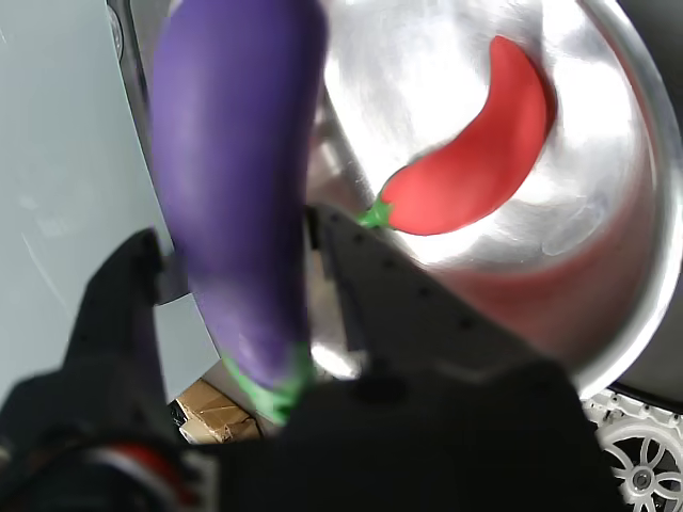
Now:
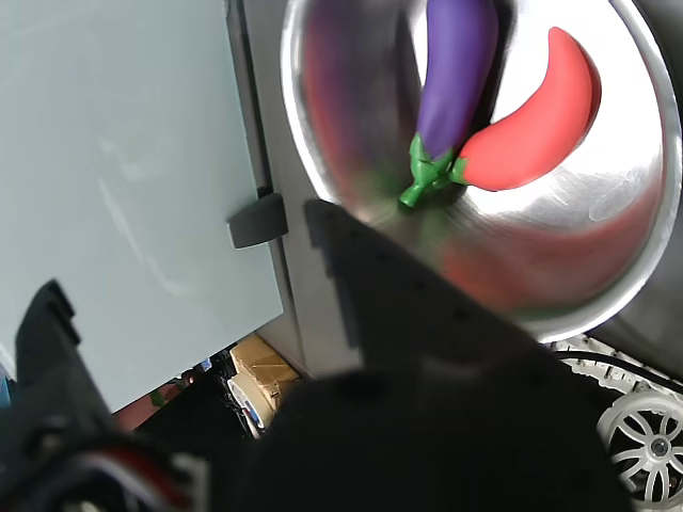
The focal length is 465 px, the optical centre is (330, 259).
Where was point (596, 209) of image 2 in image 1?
[550, 242]
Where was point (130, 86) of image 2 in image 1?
[27, 148]
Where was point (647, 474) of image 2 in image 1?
[632, 505]
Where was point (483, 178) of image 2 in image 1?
[413, 222]
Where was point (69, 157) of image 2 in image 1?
out of view
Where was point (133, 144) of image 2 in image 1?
[38, 210]
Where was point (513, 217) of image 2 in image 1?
[452, 257]
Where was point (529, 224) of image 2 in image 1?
[472, 264]
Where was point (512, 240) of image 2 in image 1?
[455, 286]
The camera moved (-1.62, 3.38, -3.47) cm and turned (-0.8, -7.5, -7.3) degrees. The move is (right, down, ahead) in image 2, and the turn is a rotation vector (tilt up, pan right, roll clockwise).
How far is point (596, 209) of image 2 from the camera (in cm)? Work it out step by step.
Same point in image 1: (550, 242)
Lens distortion: too large to triangulate
Depth by eye ~ 23.4 cm
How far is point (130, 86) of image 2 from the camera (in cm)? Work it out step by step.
Same point in image 1: (27, 148)
Lens distortion: too large to triangulate
Depth by eye ~ 38.9 cm
